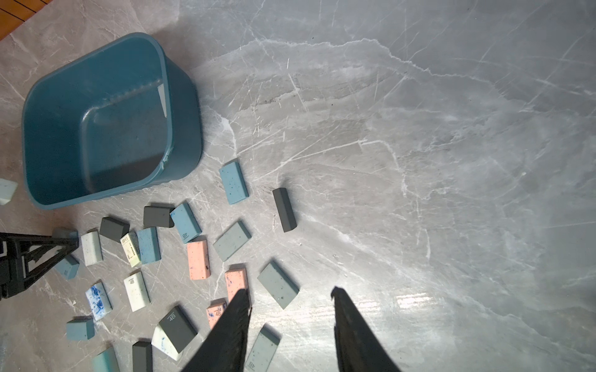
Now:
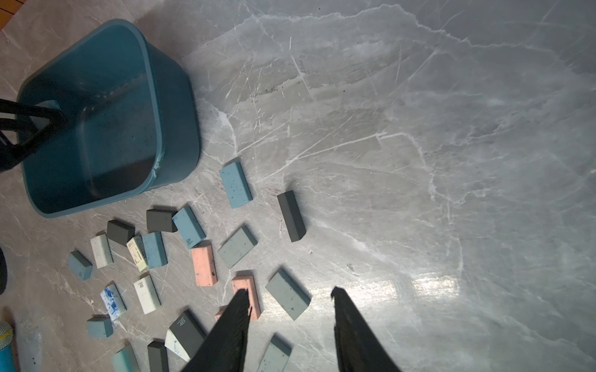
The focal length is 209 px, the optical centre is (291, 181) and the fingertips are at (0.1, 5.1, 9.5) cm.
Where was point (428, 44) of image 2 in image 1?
[399, 71]
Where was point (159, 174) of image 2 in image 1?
[166, 167]
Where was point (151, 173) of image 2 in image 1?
[160, 165]
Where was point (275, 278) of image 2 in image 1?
[266, 269]
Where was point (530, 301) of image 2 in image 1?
[484, 282]
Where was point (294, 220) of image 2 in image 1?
[287, 214]
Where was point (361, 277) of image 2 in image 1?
[345, 266]
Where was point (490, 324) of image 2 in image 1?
[454, 304]
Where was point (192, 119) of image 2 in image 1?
[197, 122]
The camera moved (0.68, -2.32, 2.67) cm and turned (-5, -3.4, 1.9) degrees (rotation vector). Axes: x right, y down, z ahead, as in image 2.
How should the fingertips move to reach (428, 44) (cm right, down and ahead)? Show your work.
Match in image 1: (399, 71)
Lens distortion: small
With the camera's turn undone = (399, 71) rotated by (5, 3.4, -1.9) degrees = (417, 38)
Disparity in x = 417 − 428 = -11 px
Pixels from centre = 417 − 291 = 126 px
Depth = (focal length × move right − pixels from centre × move ahead) ÷ disparity = (209 × 0.68 − 126 × 2.67) ÷ (-11) = (142.12 − 336.42) ÷ (-11) = -194.3 ÷ (-11) = 17.7 cm
Right of the camera ≈ 11.6 cm
Down from the camera ≈ -10.9 cm
From the fingertips = (right, down, depth) − fingertips = (11.6, -10.9, 17.7) − (0.1, 5.1, 9.5) = (11.5, -16.0, 8.2) cm
Is that point where the fingertips would close? no
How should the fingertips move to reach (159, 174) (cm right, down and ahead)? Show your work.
Match in image 1: (166, 167)
Lens distortion: small
With the camera's turn undone = (166, 167) rotated by (5, 3.4, -1.9) degrees = (181, 153)
Disparity in x = 181 − 159 = 22 px
Pixels from centre = 181 − 291 = -110 px
Depth = (focal length × move right − pixels from centre × move ahead) ÷ disparity = (209 × 0.68 − (-110) × 2.67) ÷ 22 = (142.12 − (-293.7)) ÷ 22 = 435.82 ÷ 22 = 19.8 cm
Right of the camera = (x − centre x) × depth ÷ focal length = (159 − 291) × 19.8 ÷ 209 = -12.5 cm
Down from the camera = (y − centre y) × depth ÷ focal length = (174 − 181) × 19.8 ÷ 209 = -0.7 cm
From the fingertips = (right, down, depth) − fingertips = (-12.5, -0.7, 19.8) − (0.1, 5.1, 9.5) = (-12.6, -5.8, 10.3) cm
Is that point where the fingertips would close? no
